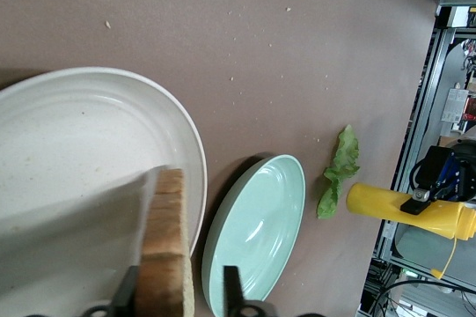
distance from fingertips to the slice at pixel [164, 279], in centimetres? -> Approximately 3.2 centimetres.
